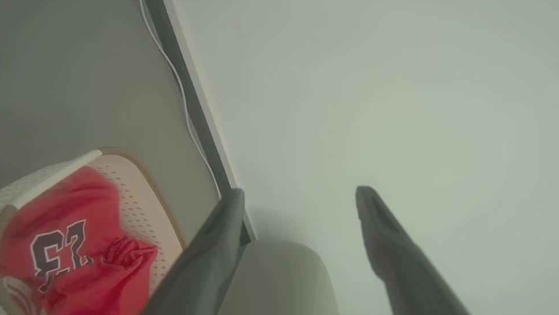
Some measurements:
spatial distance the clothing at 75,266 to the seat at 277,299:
16.8 in.
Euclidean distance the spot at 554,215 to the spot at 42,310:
43.7 in.
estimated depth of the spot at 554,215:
26.7 in.
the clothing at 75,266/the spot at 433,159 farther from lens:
The spot at 433,159.
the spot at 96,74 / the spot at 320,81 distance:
18.7 in.
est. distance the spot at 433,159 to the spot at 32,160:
32.7 in.
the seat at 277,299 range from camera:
25.8 in.
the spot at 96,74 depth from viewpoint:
22.5 in.
